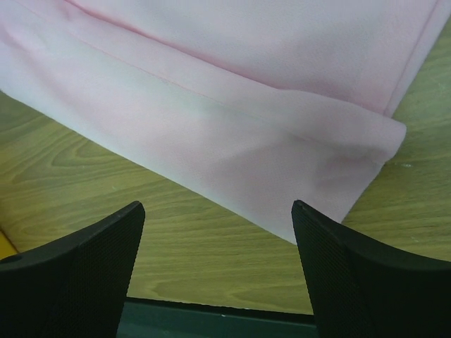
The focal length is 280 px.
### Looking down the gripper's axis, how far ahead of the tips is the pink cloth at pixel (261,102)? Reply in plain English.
The remaining forward travel before the fingers are even with the pink cloth is 2.1in.

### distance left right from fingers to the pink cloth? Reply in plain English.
For the fingers to line up with the pink cloth, the hand should shift 1.0in to the right.

